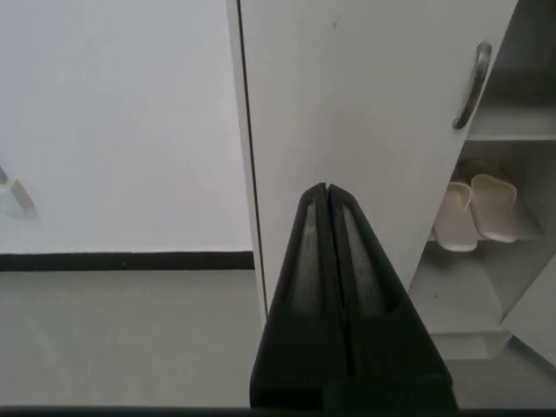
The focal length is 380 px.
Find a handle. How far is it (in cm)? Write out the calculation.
Pixel: (461, 121)
Edges: (460, 128), (487, 43)
Size in pixels = √((487 - 460)² + (128 - 43)²) = 89 px
True size ≈ 8.3 cm
Depth = focal length × true size / size in pixels = 380 × 8.3 / 89 = 35.4 cm
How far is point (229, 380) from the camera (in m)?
0.793
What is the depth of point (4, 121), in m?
0.679
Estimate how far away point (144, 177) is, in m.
0.770
